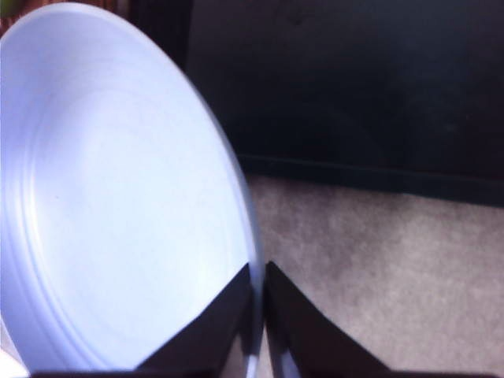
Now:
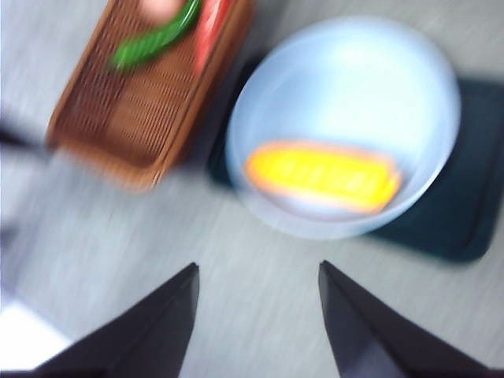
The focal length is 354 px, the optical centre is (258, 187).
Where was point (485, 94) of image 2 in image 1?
out of view
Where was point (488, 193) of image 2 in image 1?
out of view
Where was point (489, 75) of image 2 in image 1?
out of view
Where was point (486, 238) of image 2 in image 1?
out of view
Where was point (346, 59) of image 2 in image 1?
out of view
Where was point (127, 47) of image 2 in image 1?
out of view
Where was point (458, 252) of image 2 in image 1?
out of view
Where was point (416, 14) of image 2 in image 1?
out of view
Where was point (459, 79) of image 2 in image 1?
out of view
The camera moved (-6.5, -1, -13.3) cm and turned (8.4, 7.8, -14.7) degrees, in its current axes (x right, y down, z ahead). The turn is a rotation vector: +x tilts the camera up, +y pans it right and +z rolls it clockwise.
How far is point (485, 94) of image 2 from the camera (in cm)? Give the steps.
In image 1: out of view, so can't triangulate
Depth ≈ 29.5 cm
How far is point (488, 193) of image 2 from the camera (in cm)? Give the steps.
In image 1: out of view, so can't triangulate
Depth ≈ 27.7 cm
